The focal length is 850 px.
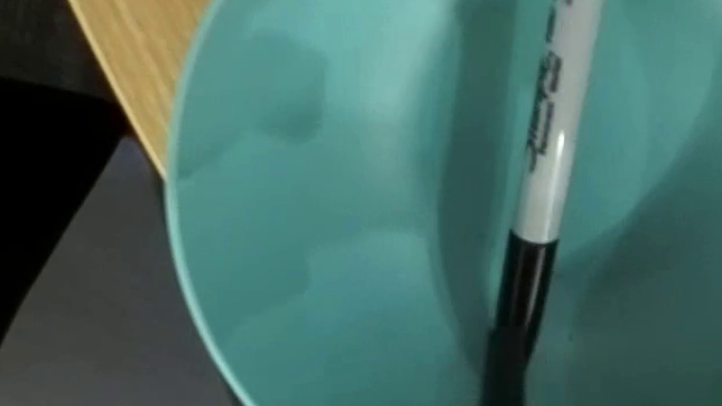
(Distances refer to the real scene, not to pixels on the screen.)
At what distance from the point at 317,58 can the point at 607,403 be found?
4.72 inches

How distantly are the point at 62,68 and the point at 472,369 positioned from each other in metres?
0.914

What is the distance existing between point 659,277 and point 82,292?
1.285 feet

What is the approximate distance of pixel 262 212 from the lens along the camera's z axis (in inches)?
7.34

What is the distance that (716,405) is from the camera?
0.670 ft

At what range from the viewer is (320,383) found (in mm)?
199

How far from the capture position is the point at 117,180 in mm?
483

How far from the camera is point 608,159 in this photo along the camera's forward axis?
0.218 meters

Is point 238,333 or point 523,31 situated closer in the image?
point 238,333

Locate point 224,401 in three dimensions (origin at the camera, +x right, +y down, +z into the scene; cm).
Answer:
(-8.4, 12.5, 54.5)

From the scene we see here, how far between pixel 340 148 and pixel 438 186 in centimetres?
3.2

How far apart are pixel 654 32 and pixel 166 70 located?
0.117 meters

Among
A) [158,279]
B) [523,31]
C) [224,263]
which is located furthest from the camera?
[158,279]

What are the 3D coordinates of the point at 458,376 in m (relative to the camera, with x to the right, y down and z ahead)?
(0.026, 0.046, 0.223)

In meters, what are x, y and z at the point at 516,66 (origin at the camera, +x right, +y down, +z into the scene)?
(0.038, -0.034, 0.210)

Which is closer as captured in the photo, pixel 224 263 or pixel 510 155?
pixel 224 263

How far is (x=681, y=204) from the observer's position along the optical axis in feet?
0.713

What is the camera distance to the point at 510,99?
0.705 feet

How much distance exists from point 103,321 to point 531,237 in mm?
402

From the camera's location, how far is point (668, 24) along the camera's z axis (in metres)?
0.198

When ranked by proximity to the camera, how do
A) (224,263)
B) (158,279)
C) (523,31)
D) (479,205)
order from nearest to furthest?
(224,263) → (523,31) → (479,205) → (158,279)

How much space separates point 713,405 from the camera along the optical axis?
20.5 centimetres

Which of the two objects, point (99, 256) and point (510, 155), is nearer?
point (510, 155)
